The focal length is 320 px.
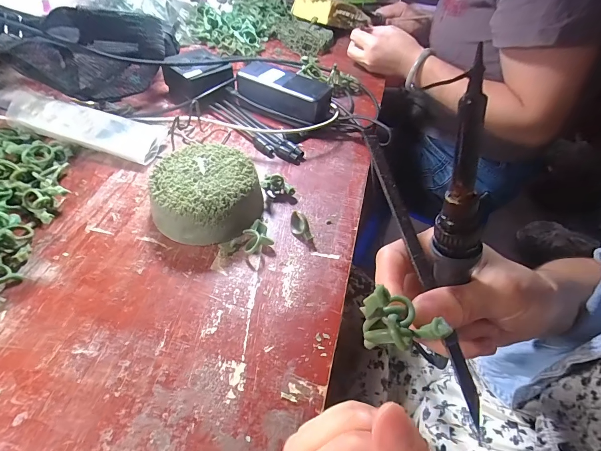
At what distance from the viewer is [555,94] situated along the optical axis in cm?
43.7

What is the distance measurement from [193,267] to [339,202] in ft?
0.559

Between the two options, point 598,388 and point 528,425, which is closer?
point 598,388

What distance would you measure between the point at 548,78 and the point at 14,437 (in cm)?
65.3

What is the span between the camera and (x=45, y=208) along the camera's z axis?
0.310 m

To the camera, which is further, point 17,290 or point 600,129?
point 600,129

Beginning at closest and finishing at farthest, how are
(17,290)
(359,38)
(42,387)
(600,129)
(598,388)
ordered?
(598,388), (42,387), (17,290), (359,38), (600,129)

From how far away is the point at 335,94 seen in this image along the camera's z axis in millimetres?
525

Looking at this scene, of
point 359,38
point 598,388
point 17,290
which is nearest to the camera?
point 598,388

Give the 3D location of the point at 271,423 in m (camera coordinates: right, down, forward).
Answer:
(-0.019, 0.134, 0.216)

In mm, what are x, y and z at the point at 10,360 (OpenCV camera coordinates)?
(-209, 97, 229)

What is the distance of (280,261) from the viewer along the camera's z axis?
0.303 meters

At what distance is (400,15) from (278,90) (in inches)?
14.53

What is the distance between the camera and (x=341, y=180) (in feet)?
1.271

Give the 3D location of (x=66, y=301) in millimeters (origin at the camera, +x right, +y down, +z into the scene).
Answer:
(-192, 62, 261)

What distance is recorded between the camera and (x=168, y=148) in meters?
0.398

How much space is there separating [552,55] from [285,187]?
1.252 feet

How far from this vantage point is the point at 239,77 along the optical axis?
0.443 m

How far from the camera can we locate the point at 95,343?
0.242m

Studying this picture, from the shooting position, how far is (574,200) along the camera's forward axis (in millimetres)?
1468

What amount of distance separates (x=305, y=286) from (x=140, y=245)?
161 millimetres

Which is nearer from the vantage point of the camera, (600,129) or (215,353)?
(215,353)

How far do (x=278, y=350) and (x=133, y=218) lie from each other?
7.89 inches
